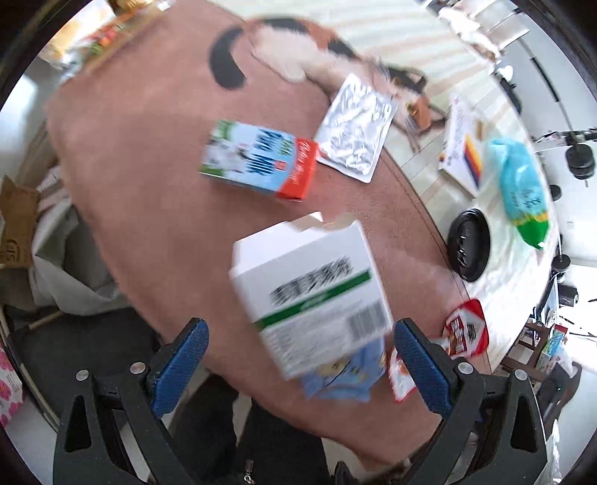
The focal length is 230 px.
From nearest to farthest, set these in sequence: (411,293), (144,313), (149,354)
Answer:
(144,313) < (411,293) < (149,354)

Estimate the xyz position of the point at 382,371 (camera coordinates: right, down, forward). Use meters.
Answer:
(0.089, 0.132, 0.229)

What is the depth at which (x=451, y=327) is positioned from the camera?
263mm

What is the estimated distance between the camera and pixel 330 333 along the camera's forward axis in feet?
0.504

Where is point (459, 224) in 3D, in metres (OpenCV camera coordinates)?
(0.201, -0.039, 0.250)

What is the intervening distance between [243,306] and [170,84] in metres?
0.268

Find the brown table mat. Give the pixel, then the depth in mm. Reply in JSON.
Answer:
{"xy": [149, 168], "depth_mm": 188}

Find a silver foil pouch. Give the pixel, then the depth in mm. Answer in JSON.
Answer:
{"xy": [354, 127], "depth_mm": 220}

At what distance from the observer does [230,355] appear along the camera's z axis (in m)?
0.221

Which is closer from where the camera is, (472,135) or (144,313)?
(144,313)

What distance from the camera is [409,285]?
9.78 inches

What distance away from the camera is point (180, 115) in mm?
190

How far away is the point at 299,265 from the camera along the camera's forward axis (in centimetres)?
14.3

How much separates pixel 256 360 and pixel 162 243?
15.5 cm

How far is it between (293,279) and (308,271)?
10mm

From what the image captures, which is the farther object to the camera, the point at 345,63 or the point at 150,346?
the point at 150,346

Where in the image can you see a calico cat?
(316, 48)

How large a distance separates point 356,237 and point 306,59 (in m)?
0.235

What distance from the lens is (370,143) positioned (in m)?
0.224

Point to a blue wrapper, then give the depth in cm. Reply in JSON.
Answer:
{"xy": [343, 376], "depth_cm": 22.7}

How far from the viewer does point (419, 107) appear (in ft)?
0.782

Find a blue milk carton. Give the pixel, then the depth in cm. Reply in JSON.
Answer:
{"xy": [261, 160], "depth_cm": 17.3}
